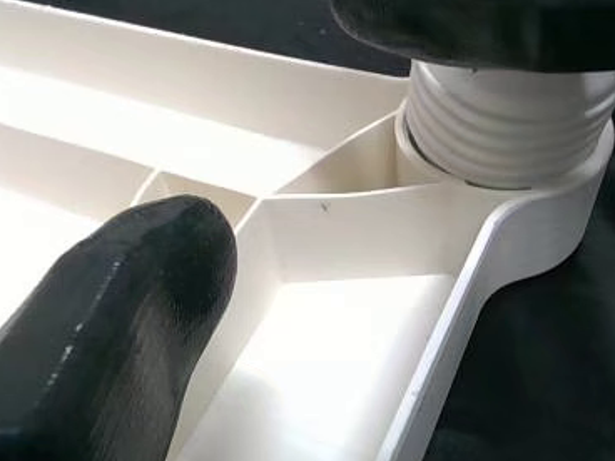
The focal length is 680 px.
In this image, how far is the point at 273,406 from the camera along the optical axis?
0.16 metres

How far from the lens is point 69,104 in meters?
0.26

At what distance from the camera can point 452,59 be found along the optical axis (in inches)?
4.17

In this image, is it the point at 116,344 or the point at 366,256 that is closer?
the point at 116,344

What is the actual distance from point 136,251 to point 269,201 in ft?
0.31

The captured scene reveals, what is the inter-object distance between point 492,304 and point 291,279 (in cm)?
5.3

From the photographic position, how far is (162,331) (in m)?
0.08

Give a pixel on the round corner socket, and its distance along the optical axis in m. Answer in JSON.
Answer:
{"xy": [515, 149], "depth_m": 0.149}

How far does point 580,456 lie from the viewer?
0.15 m

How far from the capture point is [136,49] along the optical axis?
9.40 inches

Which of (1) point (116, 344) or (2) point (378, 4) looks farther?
(2) point (378, 4)

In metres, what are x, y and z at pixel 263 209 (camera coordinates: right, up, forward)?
(-0.011, 0.005, 0.173)

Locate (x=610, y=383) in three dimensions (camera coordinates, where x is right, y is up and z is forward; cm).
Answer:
(7.2, -3.6, 16.0)

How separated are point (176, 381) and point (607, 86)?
0.11m

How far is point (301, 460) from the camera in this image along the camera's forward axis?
0.15 meters

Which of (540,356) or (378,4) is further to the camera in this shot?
(540,356)

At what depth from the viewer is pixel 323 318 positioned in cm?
17.7

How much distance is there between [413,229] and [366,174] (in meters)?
0.02
